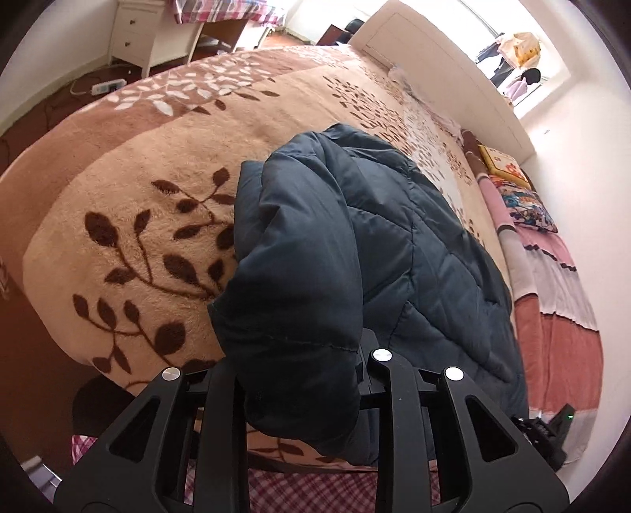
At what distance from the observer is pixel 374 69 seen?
3.504ft

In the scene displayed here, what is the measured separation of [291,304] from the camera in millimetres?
72

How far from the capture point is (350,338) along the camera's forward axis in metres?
0.076

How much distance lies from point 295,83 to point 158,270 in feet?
1.432

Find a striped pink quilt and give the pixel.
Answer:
(559,315)

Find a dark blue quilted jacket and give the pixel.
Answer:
(355, 236)

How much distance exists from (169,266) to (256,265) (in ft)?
0.367

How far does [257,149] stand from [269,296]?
0.224 m

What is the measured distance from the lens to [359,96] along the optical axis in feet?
1.851

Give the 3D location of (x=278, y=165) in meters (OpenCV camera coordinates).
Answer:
(-0.018, -0.045, 0.119)

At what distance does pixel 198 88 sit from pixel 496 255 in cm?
89.3

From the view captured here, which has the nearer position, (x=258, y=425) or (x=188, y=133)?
(x=258, y=425)

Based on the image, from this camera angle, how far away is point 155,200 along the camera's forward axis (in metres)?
0.160

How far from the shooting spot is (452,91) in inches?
49.36

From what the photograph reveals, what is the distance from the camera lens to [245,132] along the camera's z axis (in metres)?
0.253

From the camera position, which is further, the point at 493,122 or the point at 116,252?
the point at 493,122

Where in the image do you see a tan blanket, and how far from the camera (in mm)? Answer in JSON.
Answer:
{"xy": [138, 236], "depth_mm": 141}

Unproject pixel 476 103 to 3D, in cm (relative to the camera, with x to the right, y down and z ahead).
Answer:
(124.4, -113.3, 124.1)

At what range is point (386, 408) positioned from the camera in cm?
6.0

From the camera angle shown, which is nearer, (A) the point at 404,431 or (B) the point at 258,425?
(A) the point at 404,431
